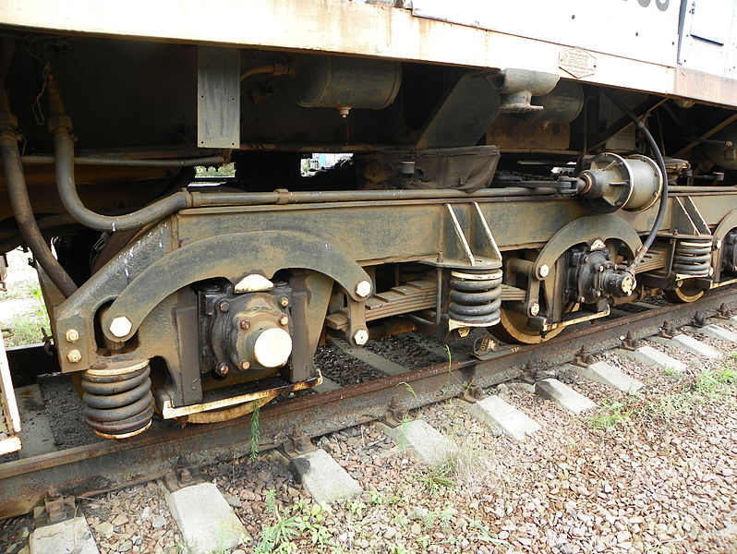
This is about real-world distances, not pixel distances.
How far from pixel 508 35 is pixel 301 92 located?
104cm

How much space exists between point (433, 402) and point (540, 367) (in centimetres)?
109

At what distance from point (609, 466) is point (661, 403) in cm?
96

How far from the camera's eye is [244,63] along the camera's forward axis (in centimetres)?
269

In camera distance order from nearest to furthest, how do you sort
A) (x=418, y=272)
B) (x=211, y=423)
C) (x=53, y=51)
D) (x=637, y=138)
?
(x=53, y=51) < (x=211, y=423) < (x=418, y=272) < (x=637, y=138)

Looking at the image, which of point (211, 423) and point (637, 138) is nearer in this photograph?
point (211, 423)

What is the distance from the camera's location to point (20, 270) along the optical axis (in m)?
8.33

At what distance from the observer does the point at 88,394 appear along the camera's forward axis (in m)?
2.33

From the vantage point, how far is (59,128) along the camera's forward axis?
229cm

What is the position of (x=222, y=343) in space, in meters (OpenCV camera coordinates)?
(-0.63, 0.29, 2.54)

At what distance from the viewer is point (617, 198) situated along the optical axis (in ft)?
12.2

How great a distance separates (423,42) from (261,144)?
1.21 m

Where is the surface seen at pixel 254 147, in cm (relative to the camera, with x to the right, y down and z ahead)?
(-63, -72, 325)

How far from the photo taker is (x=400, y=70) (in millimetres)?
2869

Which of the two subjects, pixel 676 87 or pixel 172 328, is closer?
pixel 172 328

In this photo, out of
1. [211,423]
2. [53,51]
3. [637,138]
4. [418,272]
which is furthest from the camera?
[637,138]

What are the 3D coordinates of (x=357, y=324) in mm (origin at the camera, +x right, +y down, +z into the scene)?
(-53, 239, 2941)

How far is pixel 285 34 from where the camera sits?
2.13 metres

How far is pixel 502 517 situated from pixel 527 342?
184 centimetres

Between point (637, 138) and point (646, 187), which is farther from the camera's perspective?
point (637, 138)

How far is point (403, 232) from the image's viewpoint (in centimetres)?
312

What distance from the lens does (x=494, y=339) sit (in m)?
4.05

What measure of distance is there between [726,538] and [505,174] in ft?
8.81
